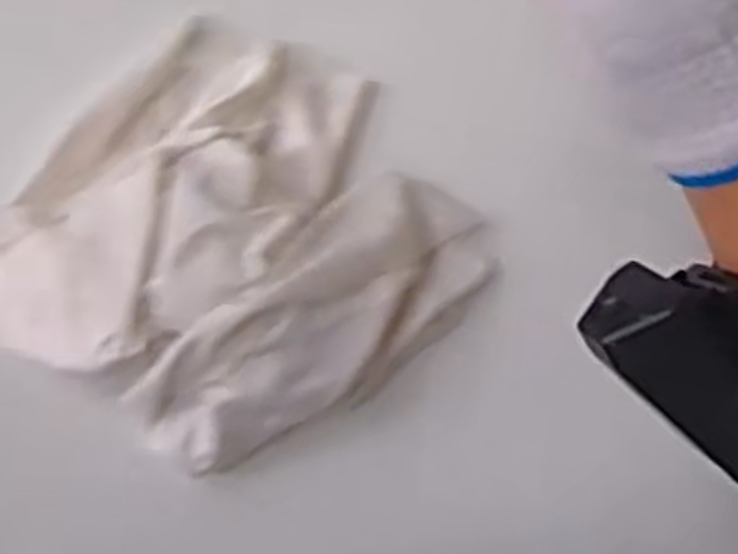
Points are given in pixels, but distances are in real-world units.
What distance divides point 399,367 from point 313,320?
0.051 metres

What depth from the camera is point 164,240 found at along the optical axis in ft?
1.357

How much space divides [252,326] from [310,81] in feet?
0.367

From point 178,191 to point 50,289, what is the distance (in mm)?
59

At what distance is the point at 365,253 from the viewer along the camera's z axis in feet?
1.440

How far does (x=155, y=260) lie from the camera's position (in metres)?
0.411

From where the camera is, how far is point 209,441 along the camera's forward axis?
429 mm

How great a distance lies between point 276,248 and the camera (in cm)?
41.6

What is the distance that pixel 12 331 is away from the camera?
410 mm

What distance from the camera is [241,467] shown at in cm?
44.7

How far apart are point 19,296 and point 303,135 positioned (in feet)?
0.436

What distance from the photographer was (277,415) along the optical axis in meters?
0.429

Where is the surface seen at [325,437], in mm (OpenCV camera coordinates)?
(-19, 65, 464)

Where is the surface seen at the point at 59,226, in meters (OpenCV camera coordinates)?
(-0.115, -0.019, 0.411)

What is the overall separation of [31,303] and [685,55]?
239mm

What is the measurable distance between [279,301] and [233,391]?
0.122 ft

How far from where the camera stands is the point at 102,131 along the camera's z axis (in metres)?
0.440

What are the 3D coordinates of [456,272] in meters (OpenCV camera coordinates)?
(0.035, -0.002, 0.473)
